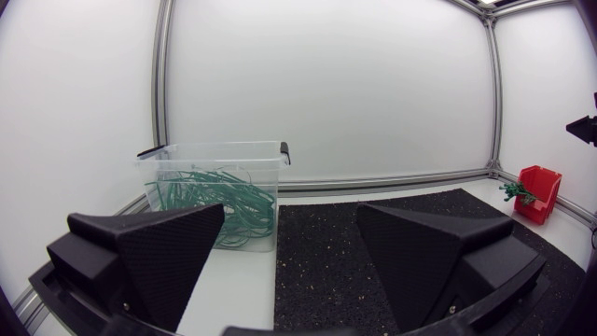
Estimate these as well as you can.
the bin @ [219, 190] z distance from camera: 31 cm.
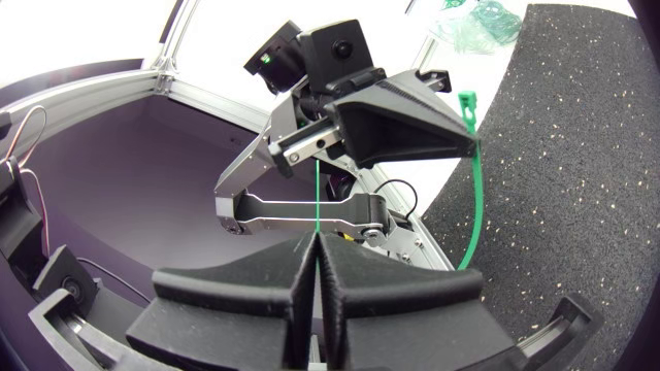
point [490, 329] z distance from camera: 3 cm.
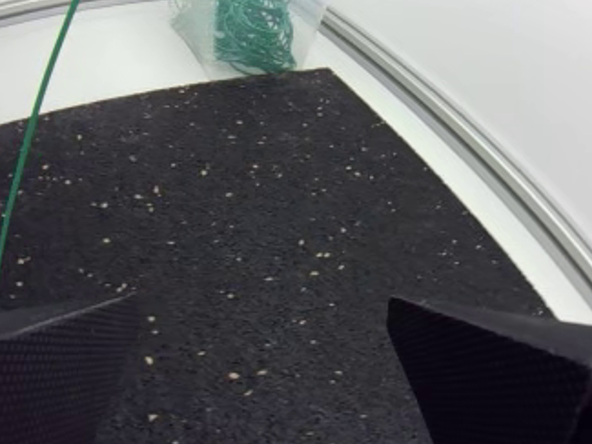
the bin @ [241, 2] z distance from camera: 44 cm.
